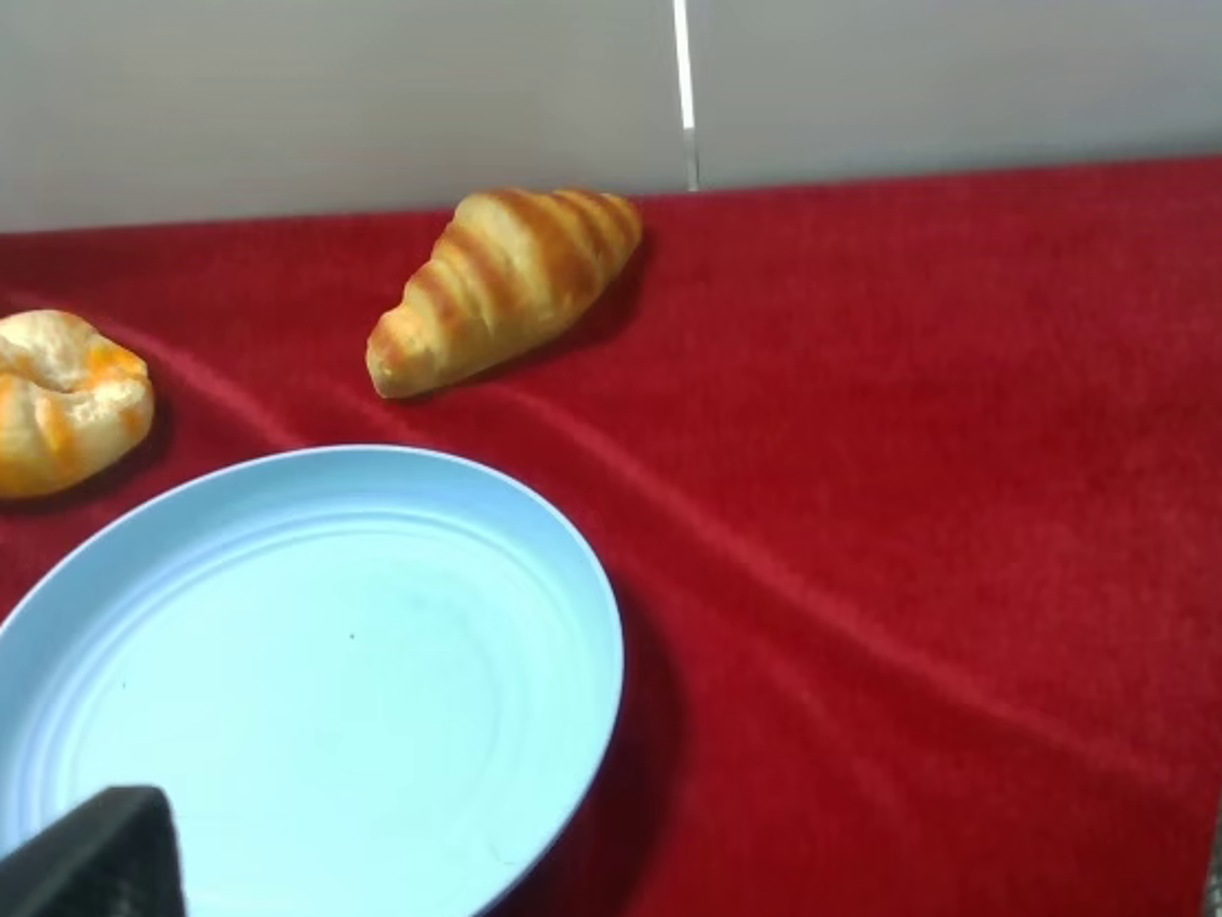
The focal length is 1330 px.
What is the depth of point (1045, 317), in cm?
58.4
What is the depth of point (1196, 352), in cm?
56.1
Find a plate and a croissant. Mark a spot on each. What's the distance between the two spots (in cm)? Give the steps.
Plate: at (352, 649), depth ≈ 48.7 cm
Croissant: at (519, 264), depth ≈ 58.0 cm
Gap in the image plane ≈ 16.7 cm
Depth gap = 58.0 - 48.7 = 9.3 cm
Straight-line distance = sqrt(gap in the image plane^2 + depth gap^2) = sqrt(16.7^2 + 9.3^2) = 19.1 cm
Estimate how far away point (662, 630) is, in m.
0.485
